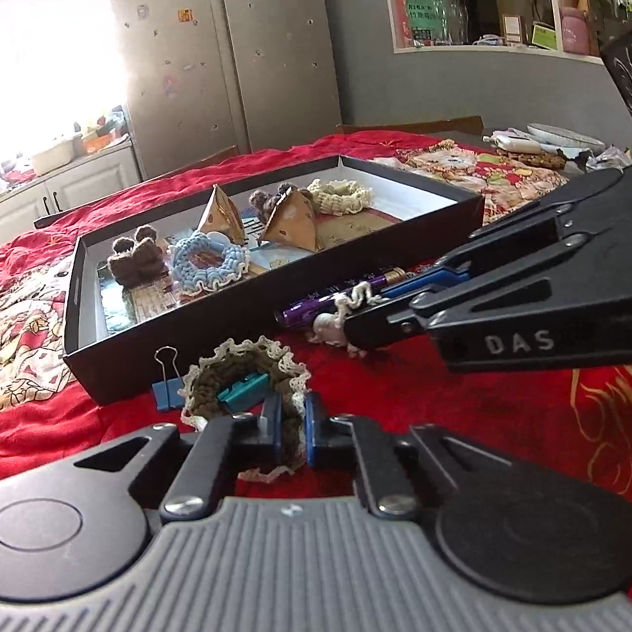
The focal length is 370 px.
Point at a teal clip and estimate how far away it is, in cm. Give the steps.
Position in the image: (244, 389)
Edge pixels: (225, 406), (268, 380)
Span in pixels = sqrt((268 - 225)^2 + (406 - 380)^2) = 50 px
True span ≈ 2.5 cm
Distance from the camera = focal length * true span / span in pixels = 370 * 2.5 / 50 = 18.5 cm
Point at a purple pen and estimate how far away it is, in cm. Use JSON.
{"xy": [320, 304], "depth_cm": 19.5}
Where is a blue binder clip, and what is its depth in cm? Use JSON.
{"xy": [166, 388], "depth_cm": 18.4}
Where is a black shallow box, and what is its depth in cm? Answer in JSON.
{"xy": [247, 304], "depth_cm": 20.0}
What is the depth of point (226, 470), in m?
0.077
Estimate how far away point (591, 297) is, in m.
0.062
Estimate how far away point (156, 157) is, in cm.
125.5
